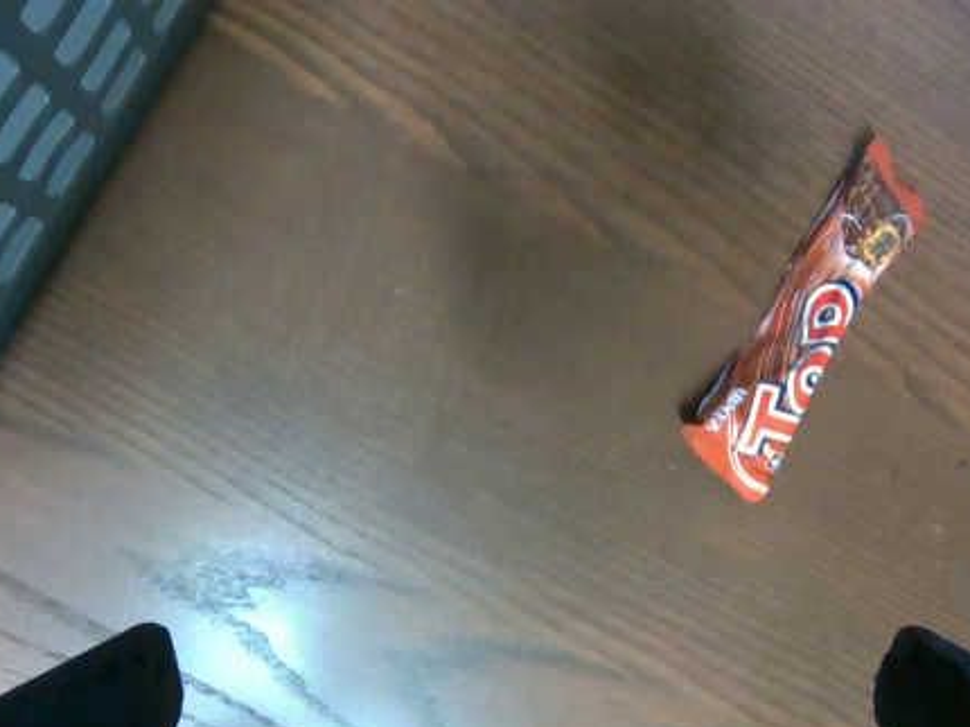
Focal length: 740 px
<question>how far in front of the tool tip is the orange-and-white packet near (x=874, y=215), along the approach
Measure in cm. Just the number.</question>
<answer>29.3</answer>
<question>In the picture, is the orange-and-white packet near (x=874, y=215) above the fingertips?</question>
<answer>yes</answer>
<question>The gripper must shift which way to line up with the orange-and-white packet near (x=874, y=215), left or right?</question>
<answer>right</answer>
